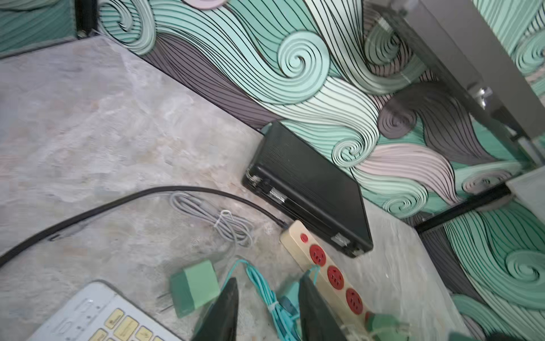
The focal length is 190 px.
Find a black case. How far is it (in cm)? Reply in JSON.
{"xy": [290, 175], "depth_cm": 37.3}
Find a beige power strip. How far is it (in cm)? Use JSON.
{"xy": [343, 299], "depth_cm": 31.4}
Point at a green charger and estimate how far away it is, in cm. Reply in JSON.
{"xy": [194, 284], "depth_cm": 21.1}
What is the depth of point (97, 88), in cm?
32.8
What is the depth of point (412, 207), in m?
0.739
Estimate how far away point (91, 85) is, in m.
0.325
